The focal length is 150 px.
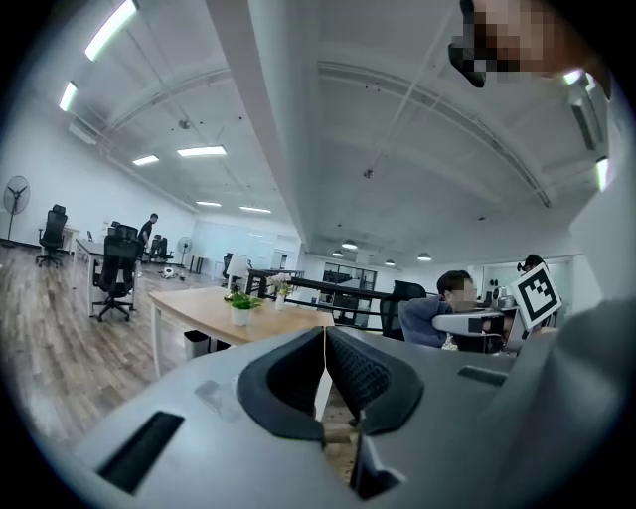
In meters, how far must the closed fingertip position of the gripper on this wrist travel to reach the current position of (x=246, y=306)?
0.730

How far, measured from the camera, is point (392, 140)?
2149 mm

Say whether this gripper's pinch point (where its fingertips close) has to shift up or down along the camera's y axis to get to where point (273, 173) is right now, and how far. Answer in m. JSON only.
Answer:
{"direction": "up", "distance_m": 0.995}

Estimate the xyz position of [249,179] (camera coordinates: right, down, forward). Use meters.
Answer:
(-2.216, -2.348, 4.183)

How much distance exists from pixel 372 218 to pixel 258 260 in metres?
4.445

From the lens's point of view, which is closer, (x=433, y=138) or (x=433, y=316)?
(x=433, y=316)

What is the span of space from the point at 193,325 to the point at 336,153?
3394 mm

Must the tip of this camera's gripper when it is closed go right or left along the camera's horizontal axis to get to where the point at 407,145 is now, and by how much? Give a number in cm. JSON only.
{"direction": "right", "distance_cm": 157.0}

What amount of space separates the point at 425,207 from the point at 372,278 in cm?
444.2

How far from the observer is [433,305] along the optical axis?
19.4cm

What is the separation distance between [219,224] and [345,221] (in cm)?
501.3

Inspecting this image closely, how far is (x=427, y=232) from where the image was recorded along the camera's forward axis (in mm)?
5060

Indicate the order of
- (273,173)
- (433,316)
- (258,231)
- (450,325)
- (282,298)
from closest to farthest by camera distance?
(450,325)
(433,316)
(282,298)
(273,173)
(258,231)

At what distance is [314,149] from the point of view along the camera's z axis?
2.582 metres

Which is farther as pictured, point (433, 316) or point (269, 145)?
point (269, 145)

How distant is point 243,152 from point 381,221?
15.958ft

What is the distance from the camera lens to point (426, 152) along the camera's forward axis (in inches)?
83.76

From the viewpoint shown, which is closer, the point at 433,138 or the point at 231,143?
the point at 433,138

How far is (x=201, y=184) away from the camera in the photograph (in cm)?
443.4

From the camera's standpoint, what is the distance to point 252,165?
137.82 inches

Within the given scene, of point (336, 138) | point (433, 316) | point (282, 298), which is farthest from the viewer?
point (336, 138)

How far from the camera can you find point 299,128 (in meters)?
1.508

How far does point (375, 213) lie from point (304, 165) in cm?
337.0

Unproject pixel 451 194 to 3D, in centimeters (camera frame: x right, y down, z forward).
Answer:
(323.8, -147.8, 286.8)

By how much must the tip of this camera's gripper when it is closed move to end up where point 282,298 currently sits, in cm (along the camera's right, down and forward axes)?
(-30.5, 29.9, 102.6)

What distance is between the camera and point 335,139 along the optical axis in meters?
2.400

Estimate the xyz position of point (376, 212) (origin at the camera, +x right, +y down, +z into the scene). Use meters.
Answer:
(1.864, -1.405, 4.771)
